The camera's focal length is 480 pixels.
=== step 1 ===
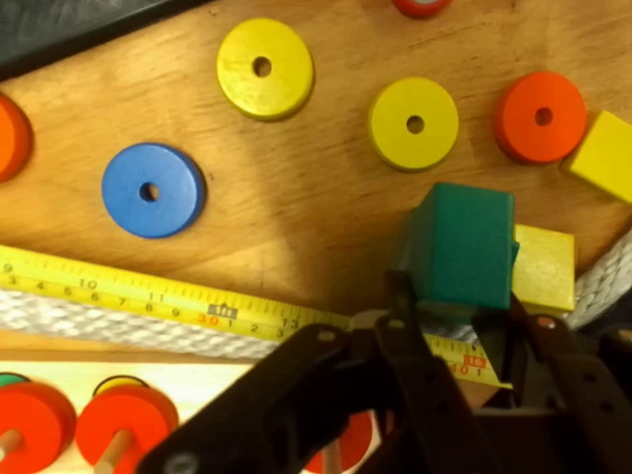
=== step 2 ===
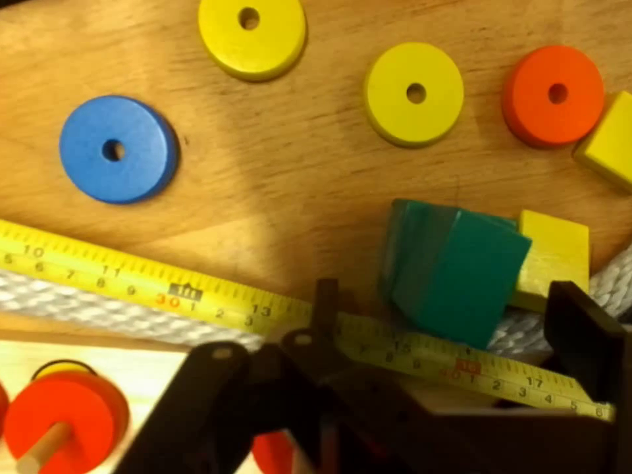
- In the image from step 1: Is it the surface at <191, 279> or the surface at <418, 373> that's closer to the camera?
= surface at <418, 373>
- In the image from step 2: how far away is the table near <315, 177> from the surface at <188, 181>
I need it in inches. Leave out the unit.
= 1.8
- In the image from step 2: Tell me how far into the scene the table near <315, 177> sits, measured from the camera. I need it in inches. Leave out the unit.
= 7.2
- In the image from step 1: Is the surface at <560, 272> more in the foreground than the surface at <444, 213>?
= no
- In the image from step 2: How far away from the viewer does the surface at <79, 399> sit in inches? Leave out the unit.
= 6.7
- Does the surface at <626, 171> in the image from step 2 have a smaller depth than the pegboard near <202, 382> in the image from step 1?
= yes
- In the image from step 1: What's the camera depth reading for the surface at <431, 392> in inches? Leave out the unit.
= 3.5
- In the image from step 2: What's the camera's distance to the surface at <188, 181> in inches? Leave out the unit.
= 7.3
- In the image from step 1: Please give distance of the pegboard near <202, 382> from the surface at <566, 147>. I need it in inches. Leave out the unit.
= 7.0
